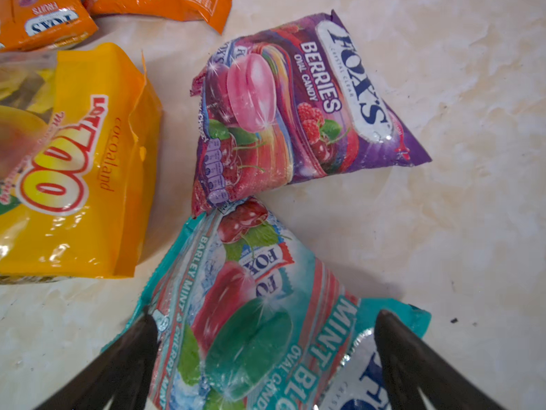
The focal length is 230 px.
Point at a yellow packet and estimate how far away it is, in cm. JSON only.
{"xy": [52, 119], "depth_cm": 13.6}
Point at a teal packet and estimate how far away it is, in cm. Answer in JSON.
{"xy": [264, 328], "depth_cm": 11.4}
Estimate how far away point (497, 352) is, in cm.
13.5
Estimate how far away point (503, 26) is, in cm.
18.4
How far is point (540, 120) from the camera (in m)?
0.164
